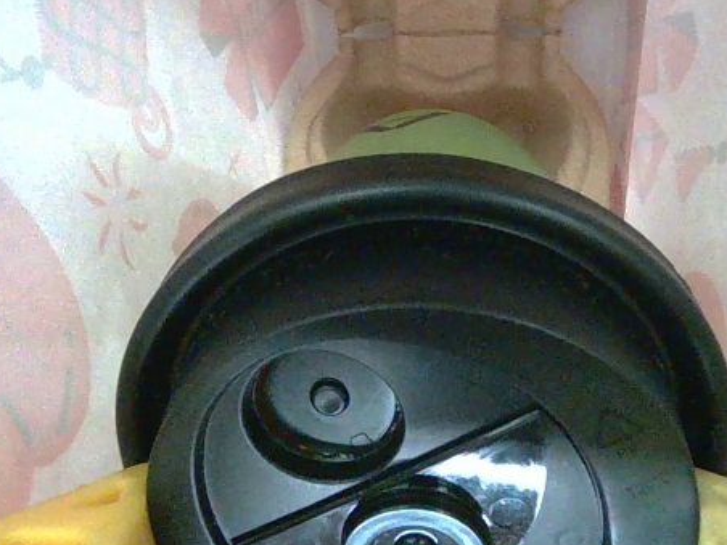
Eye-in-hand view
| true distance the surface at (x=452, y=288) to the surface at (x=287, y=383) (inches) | 1.0 |
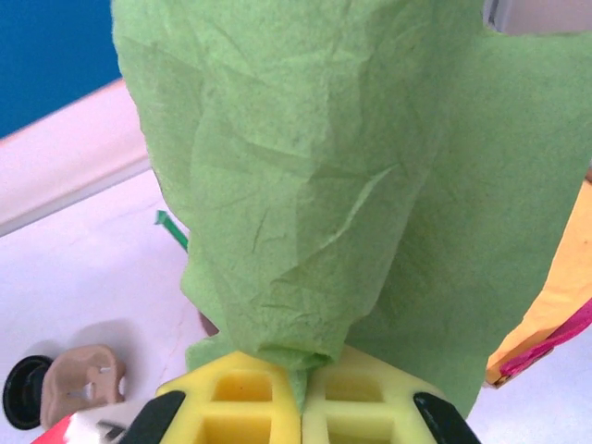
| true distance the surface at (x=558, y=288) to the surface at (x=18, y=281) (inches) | 28.8 |
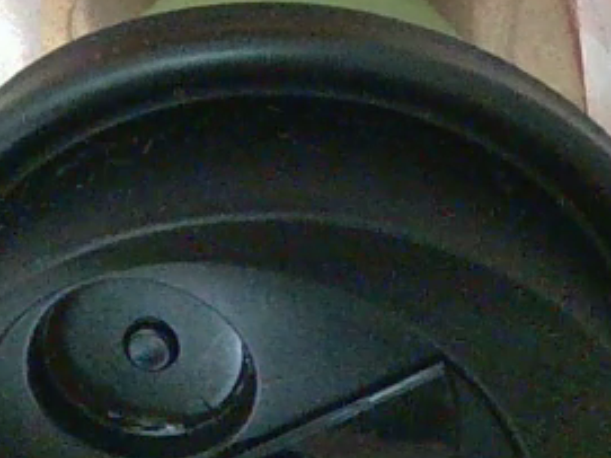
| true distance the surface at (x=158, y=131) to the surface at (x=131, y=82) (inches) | 0.2 |
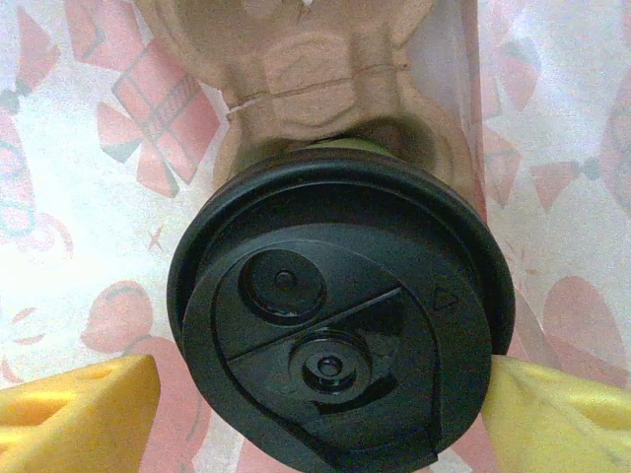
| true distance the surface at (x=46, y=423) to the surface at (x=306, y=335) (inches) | 1.9 |
